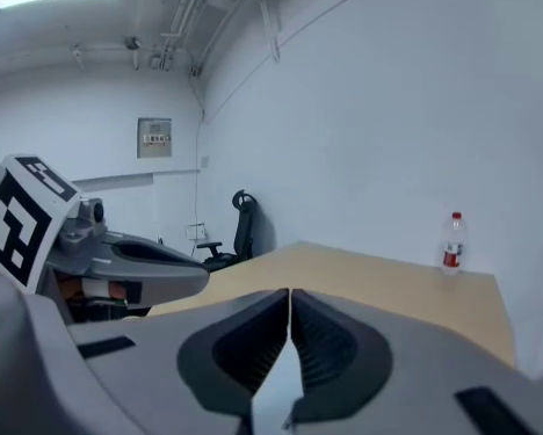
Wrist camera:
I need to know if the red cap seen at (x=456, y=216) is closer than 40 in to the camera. Yes.
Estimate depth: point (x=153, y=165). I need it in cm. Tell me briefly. Point (x=153, y=165) is at a depth of 204.0 cm.
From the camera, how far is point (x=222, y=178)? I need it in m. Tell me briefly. The camera sees point (x=222, y=178) at a depth of 1.892 m.
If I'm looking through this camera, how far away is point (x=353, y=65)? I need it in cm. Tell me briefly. The distance between the lens and point (x=353, y=65) is 59.6 cm.
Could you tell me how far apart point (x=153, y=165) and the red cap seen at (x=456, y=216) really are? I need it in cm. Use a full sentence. The direct distance between point (x=153, y=165) and the red cap seen at (x=456, y=216) works out to 279.8 cm.
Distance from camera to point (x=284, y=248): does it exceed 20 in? Yes.
